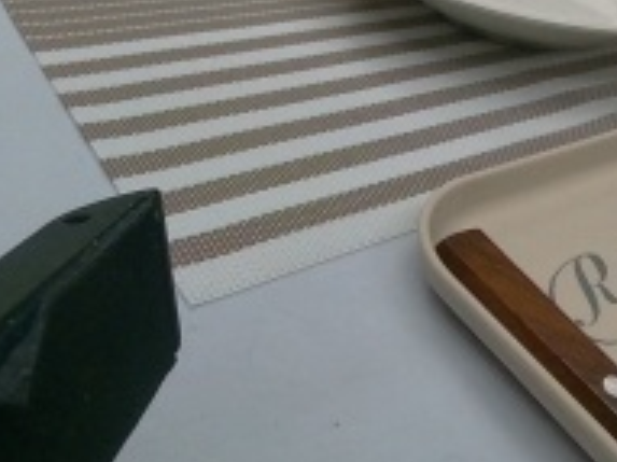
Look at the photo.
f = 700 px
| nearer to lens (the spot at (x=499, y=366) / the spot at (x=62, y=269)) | the spot at (x=62, y=269) |
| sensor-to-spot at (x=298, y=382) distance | 17 cm |
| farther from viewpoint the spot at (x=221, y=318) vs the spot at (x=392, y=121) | the spot at (x=392, y=121) |
